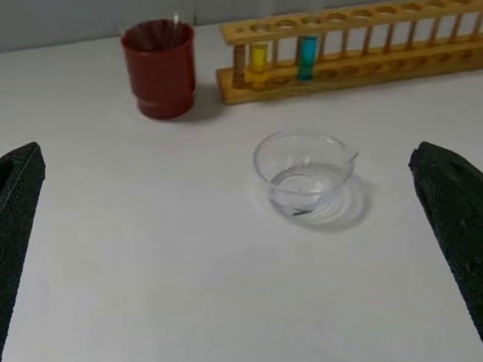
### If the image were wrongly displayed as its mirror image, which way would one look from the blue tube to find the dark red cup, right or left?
right

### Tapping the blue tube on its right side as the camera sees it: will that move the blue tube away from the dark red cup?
no

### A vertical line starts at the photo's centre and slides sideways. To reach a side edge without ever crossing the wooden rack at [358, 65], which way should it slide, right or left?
left

